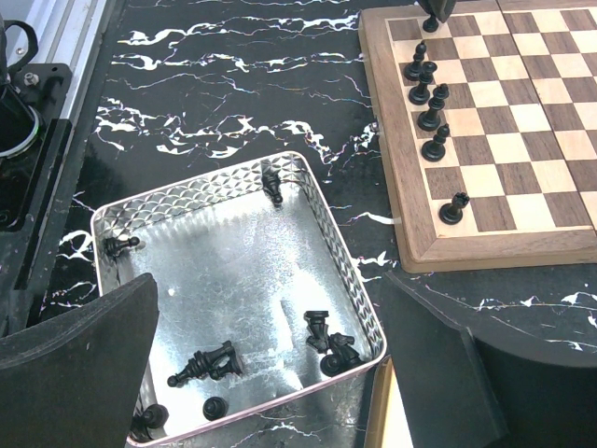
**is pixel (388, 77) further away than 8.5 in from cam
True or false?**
True

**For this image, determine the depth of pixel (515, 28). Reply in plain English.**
Pixel (515, 28) is at a depth of 0.420 m.

